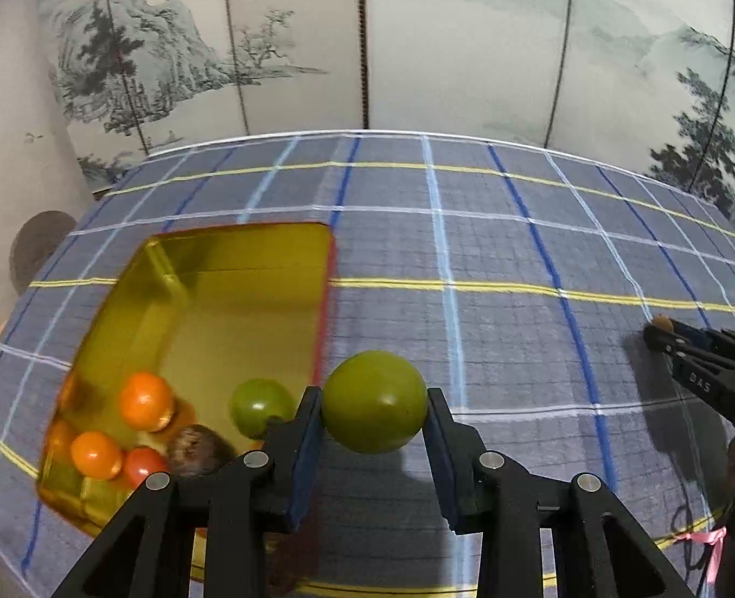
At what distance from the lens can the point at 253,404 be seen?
0.165 meters

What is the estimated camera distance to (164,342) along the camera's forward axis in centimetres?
22.9

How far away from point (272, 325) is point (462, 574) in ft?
0.684

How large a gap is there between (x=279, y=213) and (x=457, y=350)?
23.5 cm

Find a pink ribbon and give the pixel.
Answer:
(702, 539)

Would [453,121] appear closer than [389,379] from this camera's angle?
No

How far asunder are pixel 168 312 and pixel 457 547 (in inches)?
10.82

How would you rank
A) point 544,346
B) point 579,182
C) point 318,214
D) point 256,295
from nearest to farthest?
point 544,346, point 256,295, point 318,214, point 579,182

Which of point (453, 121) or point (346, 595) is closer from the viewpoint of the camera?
point (346, 595)

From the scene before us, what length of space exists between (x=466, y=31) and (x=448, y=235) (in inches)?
25.46

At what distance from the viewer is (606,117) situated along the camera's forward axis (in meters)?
0.615

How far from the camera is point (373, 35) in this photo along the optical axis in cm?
61.1

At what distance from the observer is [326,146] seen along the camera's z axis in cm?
46.4

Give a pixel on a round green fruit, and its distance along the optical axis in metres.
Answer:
(375, 402), 0.096 metres

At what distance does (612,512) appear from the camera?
0.154 ft

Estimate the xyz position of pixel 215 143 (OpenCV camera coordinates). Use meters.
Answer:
(-0.280, -0.289, 0.521)

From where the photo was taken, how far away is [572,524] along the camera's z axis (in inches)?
2.02

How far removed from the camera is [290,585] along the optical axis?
0.124 m

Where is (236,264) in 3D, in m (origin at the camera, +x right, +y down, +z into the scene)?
(-0.115, -0.030, 0.274)
